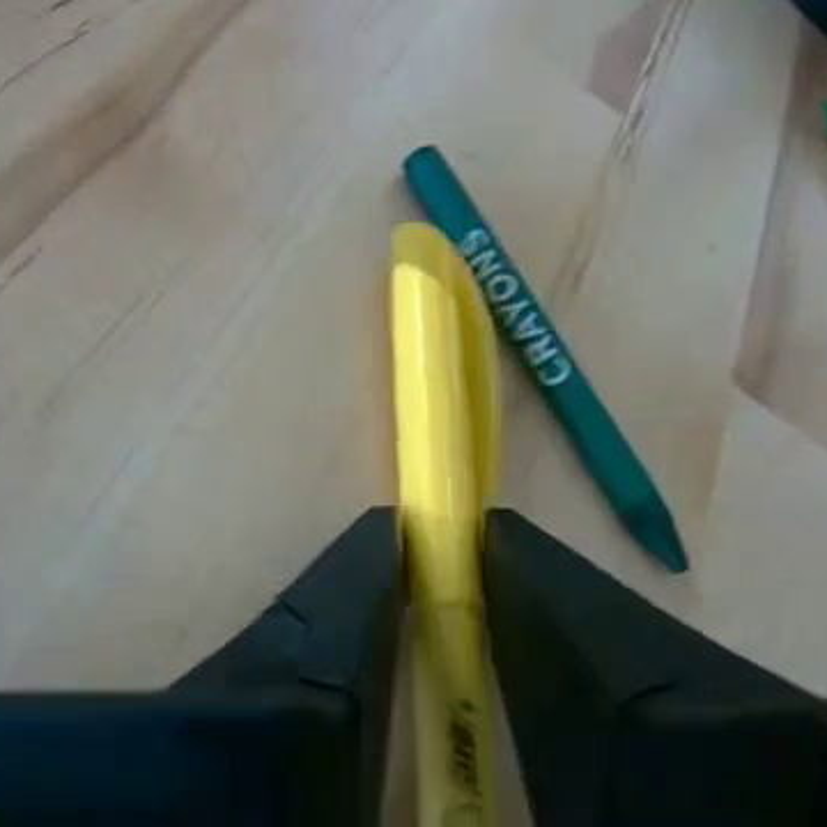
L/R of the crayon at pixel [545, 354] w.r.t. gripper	Right.
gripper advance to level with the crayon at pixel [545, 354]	2.2 cm.
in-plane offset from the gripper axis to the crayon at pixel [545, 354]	Right by 1.7 cm, then up by 2.4 cm.
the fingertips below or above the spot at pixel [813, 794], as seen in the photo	Above.
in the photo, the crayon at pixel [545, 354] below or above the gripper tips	Above.
